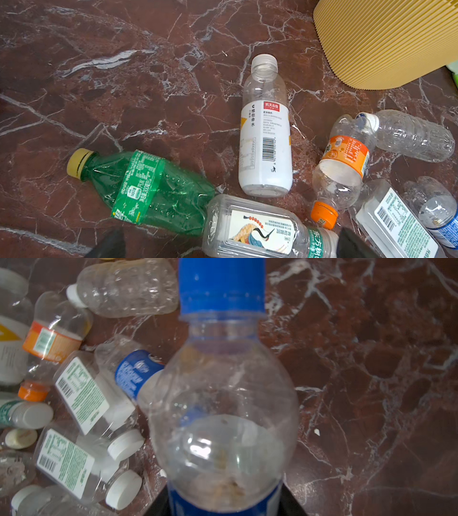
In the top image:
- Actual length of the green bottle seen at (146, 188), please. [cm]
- 15.5 cm
